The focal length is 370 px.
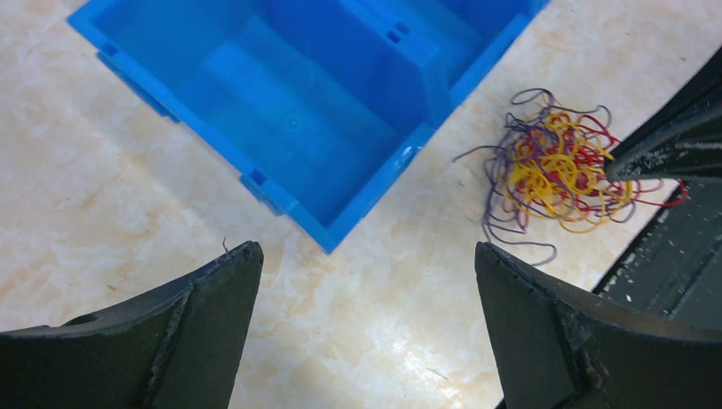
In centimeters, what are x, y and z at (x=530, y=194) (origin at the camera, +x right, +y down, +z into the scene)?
(16.0, -1.0, 35.7)

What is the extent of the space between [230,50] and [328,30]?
4.77 inches

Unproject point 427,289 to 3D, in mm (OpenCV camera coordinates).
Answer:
(57, 80, 346)

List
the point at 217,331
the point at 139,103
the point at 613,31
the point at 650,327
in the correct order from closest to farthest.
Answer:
the point at 650,327 < the point at 217,331 < the point at 139,103 < the point at 613,31

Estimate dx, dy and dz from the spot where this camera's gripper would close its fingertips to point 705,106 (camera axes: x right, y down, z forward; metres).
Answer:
(0.164, -0.067, 0.027)

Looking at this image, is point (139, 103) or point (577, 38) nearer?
point (139, 103)

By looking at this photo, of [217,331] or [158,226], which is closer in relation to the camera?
[217,331]

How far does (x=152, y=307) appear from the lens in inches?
3.24

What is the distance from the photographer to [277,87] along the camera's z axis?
0.368m

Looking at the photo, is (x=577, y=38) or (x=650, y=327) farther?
(x=577, y=38)

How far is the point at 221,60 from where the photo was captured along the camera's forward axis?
36.7 cm

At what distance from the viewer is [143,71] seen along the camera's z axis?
0.800ft

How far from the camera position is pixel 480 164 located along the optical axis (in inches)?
14.77

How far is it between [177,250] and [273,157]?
12.2 cm

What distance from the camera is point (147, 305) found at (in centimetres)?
8.4

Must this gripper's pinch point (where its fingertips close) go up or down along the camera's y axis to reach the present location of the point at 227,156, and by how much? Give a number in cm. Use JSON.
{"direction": "up", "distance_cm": 5.1}

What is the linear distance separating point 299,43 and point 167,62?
4.82 inches

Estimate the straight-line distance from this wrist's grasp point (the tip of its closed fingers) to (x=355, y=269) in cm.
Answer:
19.9

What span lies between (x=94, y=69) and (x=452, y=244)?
0.390 meters

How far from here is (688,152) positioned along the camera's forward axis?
192mm

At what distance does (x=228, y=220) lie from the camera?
1.119 ft

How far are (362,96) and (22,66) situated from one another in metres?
0.327

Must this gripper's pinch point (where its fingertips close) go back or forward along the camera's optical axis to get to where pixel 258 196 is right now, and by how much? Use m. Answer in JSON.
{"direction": "forward", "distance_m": 0.102}

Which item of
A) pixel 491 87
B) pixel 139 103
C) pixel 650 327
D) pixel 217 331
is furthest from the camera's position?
pixel 491 87

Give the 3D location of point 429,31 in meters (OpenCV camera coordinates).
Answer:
(0.068, -0.188, 0.398)

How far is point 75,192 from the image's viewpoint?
33.2 centimetres

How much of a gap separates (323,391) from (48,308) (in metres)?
0.247
